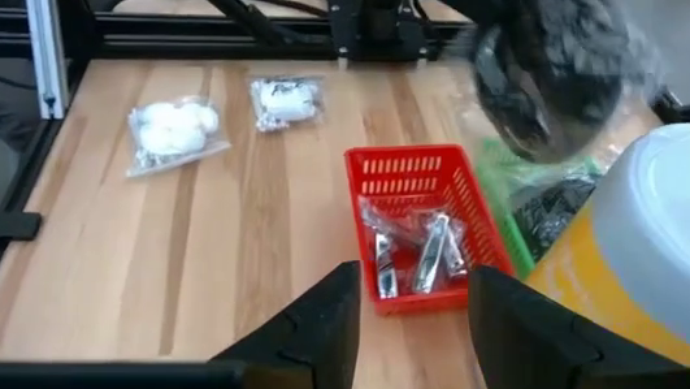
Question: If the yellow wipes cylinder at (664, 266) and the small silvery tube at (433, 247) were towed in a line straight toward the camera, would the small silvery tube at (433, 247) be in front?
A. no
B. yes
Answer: A

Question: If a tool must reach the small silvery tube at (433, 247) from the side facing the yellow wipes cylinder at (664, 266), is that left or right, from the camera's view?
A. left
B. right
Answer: B

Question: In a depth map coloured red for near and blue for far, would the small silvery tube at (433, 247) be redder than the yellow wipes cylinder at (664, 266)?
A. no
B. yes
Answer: A

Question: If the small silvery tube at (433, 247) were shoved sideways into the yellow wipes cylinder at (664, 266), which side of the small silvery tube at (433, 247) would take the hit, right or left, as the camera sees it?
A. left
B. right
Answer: B

